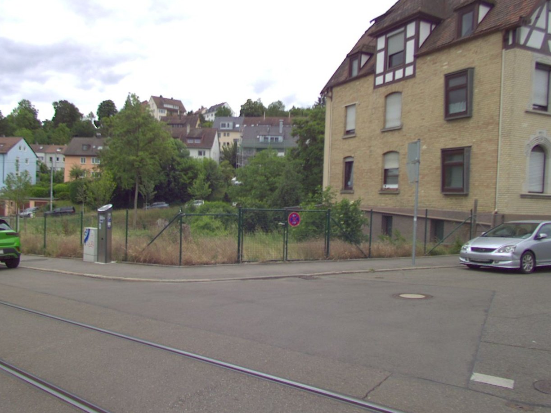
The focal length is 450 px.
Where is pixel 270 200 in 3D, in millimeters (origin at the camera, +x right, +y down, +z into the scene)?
(-701, -622, 51134)

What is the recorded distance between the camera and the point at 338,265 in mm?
13677

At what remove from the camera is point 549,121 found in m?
19.3

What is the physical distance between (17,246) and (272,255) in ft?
25.2

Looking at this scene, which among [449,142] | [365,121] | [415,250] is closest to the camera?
[415,250]

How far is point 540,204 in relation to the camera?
1918 cm

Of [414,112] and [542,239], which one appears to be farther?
[414,112]

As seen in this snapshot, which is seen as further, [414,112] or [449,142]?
[414,112]

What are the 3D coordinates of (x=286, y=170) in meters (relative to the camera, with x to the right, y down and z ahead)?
(1.10, -3.99, 50.91)

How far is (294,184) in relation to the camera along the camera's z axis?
166 feet

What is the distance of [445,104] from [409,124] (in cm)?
231

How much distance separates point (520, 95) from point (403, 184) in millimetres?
6323

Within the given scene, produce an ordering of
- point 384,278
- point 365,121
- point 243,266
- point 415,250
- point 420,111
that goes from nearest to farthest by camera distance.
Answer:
1. point 384,278
2. point 243,266
3. point 415,250
4. point 420,111
5. point 365,121

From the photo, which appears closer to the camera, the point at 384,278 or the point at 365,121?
the point at 384,278

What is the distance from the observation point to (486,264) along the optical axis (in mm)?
12995

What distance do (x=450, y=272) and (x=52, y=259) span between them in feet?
42.8

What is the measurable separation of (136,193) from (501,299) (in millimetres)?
63298

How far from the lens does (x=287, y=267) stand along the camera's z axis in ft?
42.8

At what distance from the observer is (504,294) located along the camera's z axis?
9.23 meters

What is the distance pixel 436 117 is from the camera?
21.4m

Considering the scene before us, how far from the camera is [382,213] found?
24.0 meters

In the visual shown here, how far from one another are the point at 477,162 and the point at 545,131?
2.72 meters

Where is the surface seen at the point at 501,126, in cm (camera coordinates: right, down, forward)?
(871, -302, 1863)
